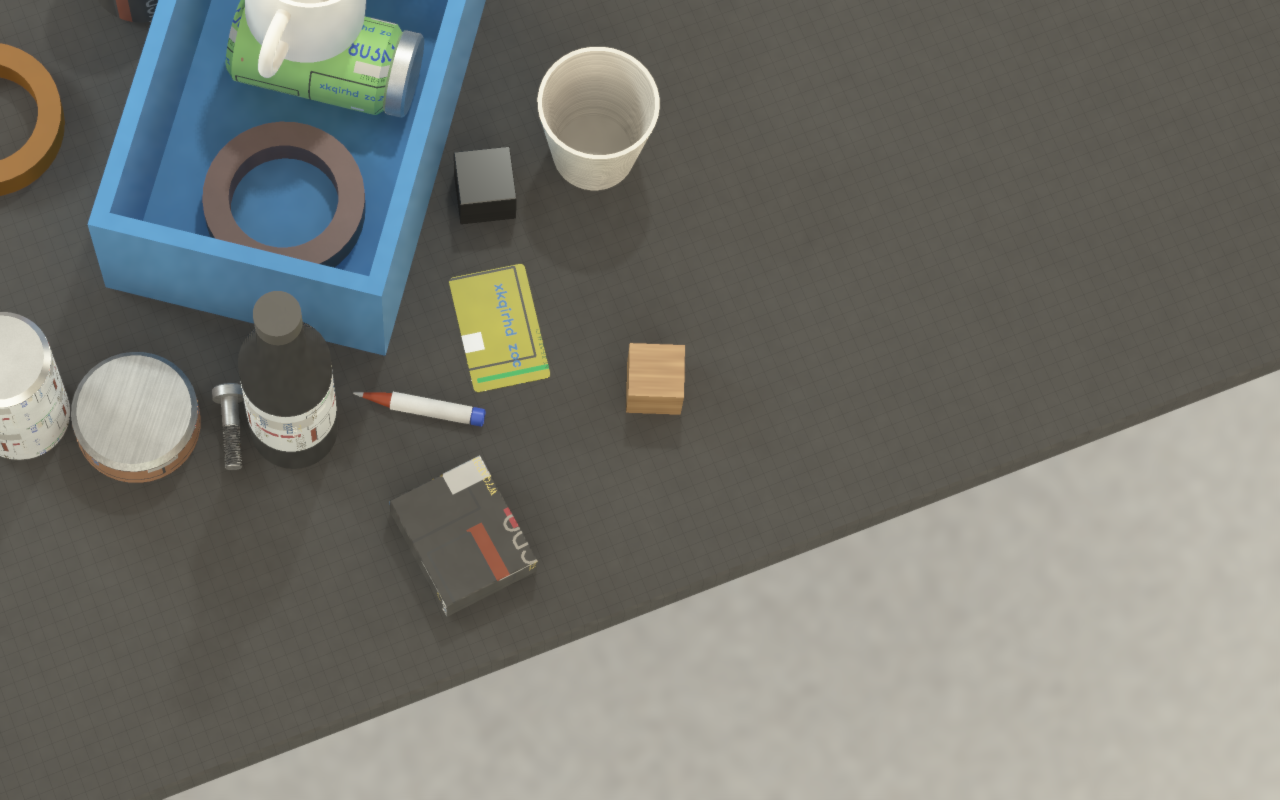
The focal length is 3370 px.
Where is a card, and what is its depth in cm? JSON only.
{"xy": [499, 328], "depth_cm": 233.8}
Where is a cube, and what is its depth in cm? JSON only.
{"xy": [655, 378], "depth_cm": 229.3}
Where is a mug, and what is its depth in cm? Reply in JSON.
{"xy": [302, 29], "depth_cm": 227.3}
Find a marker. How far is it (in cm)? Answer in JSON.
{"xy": [427, 407], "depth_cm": 230.5}
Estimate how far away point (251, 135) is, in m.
2.35
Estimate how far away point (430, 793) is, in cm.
308.3
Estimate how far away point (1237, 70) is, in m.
2.43
